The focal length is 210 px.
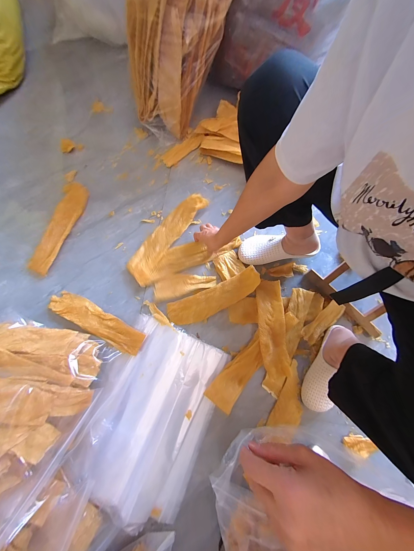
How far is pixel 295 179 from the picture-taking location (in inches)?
11.68

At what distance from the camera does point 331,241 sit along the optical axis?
2.253ft

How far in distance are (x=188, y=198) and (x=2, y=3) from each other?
941mm

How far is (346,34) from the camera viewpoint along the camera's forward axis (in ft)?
0.59

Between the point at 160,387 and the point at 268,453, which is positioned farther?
the point at 160,387

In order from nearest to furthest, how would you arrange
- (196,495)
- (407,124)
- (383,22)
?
(383,22), (407,124), (196,495)

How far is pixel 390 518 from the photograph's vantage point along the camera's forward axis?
0.17 m

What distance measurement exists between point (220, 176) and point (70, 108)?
2.107ft

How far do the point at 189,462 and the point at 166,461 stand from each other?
0.06 m

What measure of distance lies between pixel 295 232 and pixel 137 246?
1.565 ft

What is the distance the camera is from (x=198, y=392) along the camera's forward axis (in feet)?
1.84

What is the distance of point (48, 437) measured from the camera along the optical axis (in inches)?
17.47

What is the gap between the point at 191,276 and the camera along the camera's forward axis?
0.65m

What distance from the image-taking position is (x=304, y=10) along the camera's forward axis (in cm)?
56.3

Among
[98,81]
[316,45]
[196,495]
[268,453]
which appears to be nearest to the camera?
[268,453]

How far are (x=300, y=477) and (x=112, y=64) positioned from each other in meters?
1.29

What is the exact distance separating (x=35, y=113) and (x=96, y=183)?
40.8cm

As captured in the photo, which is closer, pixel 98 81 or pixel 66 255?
pixel 66 255

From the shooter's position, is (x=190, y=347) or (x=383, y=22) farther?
(x=190, y=347)

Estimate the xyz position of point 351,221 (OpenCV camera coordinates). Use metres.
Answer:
(0.181, -0.068, 0.266)

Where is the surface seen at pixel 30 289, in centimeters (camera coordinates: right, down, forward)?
(-55.1, 4.4, 63.9)

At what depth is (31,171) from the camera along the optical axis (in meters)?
0.76

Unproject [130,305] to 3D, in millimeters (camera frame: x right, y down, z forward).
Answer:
(-236, 95, 635)
